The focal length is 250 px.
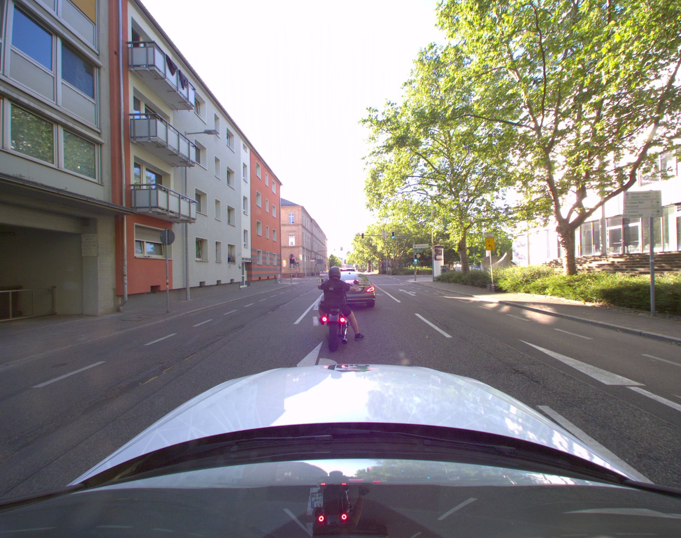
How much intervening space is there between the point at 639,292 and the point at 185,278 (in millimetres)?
18247

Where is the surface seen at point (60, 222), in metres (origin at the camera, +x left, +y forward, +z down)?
(9.18, 8.21, -1.42)

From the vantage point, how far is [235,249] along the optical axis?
1916 cm

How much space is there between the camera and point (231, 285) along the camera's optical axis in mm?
18637

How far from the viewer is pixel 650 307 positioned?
23.8ft

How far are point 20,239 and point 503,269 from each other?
2356cm

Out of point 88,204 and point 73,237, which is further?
point 73,237

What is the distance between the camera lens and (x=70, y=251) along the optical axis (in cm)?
908

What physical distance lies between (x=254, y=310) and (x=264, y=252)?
16.4m

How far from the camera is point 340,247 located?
51.9m

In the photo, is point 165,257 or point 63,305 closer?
point 63,305

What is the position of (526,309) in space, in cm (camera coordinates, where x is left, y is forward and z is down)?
(-678, 953, 155)

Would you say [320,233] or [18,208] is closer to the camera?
[18,208]

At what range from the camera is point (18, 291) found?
8.05 m

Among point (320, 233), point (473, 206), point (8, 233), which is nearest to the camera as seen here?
point (8, 233)

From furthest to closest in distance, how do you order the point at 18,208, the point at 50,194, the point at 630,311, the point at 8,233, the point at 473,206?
1. the point at 473,206
2. the point at 8,233
3. the point at 630,311
4. the point at 18,208
5. the point at 50,194

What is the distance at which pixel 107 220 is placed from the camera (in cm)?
921

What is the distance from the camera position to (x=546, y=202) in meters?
14.2

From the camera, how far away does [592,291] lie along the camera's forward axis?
919 cm

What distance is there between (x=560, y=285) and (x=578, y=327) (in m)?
5.16

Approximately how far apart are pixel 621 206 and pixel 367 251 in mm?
68985

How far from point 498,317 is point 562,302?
4.31 metres

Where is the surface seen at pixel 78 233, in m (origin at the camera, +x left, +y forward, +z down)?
(9.17, 8.77, -1.14)
